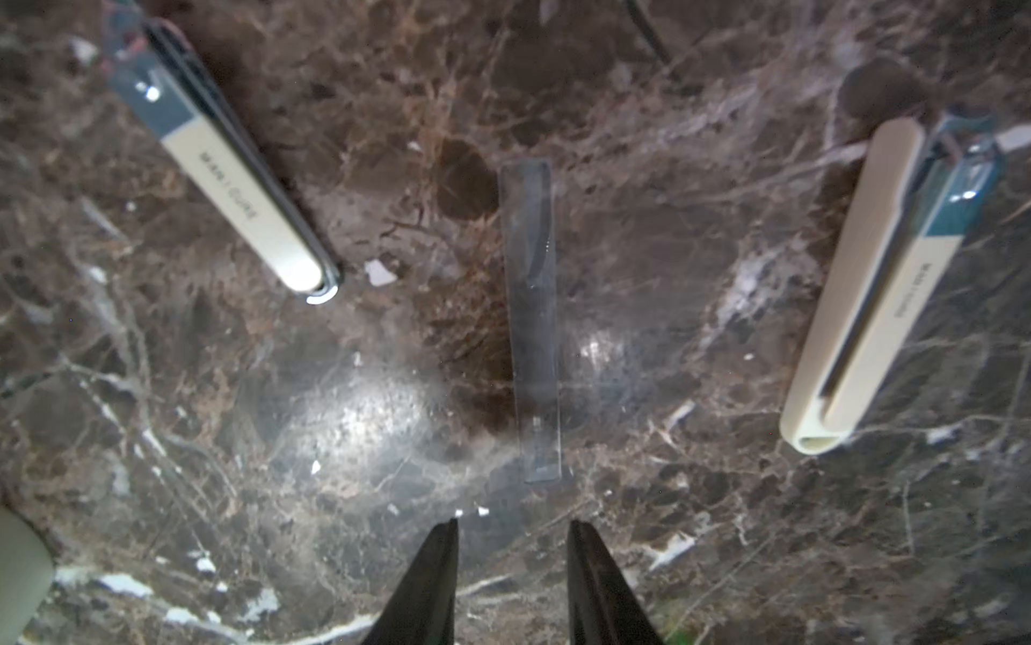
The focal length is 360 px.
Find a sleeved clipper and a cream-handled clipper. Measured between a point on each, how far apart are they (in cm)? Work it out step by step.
Sleeved clipper: pixel (870, 280), depth ≈ 9.0 cm
Cream-handled clipper: pixel (239, 184), depth ≈ 7.5 cm
Difference in the image plane ≈ 14.8 cm
Depth difference = 9.0 − 7.5 = 1.5 cm
Straight-line distance = √(difference in the image plane² + depth difference²) = √(14.8² + 1.5²) = 14.9 cm
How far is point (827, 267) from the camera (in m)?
0.100
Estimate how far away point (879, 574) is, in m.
0.148
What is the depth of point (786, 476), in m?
0.126
